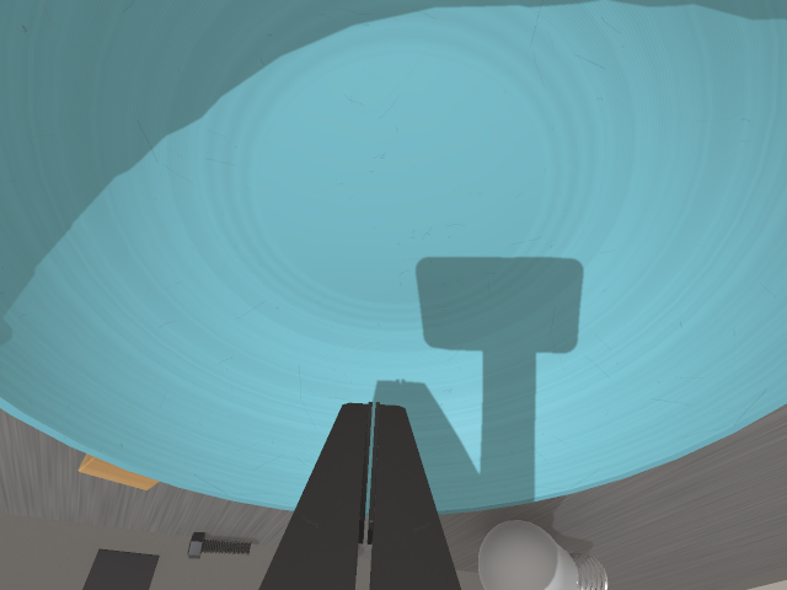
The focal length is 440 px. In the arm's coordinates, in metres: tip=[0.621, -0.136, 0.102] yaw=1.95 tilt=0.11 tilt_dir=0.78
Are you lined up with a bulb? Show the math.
Bulb: at (534, 562)
Going straight down, the gripper lands at: (374, 315)
Gap right in the image ≈ 0.090 m
Gap up in the image ≈ -0.162 m
Image right, in the arm's axes = (cos(yaw), sin(yaw)) = (cos(1.95), sin(1.95)) = (-0.370, 0.929)
Image up, in the arm's axes = (-sin(yaw), cos(yaw)) = (-0.929, -0.370)
Move = gap right · image right + gap up · image up = 0.090 · (-0.370, 0.929) + (-0.162) · (-0.929, -0.370) = (0.117, 0.144) m
Target = tip + move = (0.621, -0.136) + (0.117, 0.144) = (0.738, 0.008) m
Distance to move = √(0.117² + 0.144²) = 0.186 m
Lined up (within 0.02 m)? 0.186 ≥ 0.02, so no
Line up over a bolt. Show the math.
Bolt: at (214, 546)
Going straight down, the gripper lands at: (374, 315)
Gap right in the image ≈ -0.088 m
Gap up in the image ≈ -0.206 m
Image right, in the arm's axes = (cos(yaw), sin(yaw)) = (cos(1.95), sin(1.95)) = (-0.370, 0.929)
Image up, in the arm's axes = (-sin(yaw), cos(yaw)) = (-0.929, -0.370)
Move = gap right · image right + gap up · image up = -0.088 · (-0.370, 0.929) + (-0.206) · (-0.929, -0.370) = (0.224, -0.006) m
Target = tip + move = (0.621, -0.136) + (0.224, -0.006) = (0.845, -0.142) m
Distance to move = √(0.224² + (-0.006)²) = 0.224 m
Lined up already (within 0.02 m)? 0.224 ≥ 0.02, so no
